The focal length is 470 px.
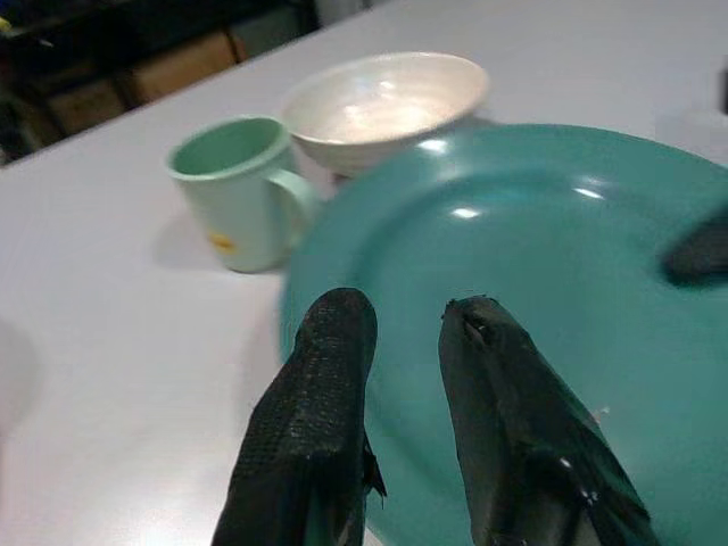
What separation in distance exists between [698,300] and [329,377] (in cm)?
22.7

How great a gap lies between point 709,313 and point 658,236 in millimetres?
51

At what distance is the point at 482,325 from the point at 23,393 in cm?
34.1

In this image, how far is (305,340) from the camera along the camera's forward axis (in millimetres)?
76

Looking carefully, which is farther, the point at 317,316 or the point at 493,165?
the point at 493,165

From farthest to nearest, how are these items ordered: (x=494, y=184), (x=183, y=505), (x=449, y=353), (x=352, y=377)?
(x=494, y=184) → (x=183, y=505) → (x=449, y=353) → (x=352, y=377)

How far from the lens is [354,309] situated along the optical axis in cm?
8.5

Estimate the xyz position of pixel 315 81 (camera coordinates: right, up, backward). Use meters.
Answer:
(-0.047, 0.180, -0.423)

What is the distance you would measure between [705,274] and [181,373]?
0.293 m

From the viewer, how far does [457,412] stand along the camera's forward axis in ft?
0.278

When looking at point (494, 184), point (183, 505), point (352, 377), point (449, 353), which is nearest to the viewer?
point (352, 377)

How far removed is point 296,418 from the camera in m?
0.060

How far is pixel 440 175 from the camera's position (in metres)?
0.293

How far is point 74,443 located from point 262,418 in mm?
268

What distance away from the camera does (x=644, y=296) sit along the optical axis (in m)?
0.231

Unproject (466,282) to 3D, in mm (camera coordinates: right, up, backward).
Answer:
(56, -3, -258)

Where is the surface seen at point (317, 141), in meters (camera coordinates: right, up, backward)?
(-0.034, 0.096, -0.328)

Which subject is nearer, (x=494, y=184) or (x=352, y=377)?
(x=352, y=377)

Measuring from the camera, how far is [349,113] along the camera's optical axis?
1.410 feet

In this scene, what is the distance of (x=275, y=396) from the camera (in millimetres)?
65

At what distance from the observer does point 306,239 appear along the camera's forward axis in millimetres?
261

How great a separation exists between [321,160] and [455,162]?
11.1 cm

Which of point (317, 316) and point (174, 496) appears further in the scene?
point (174, 496)
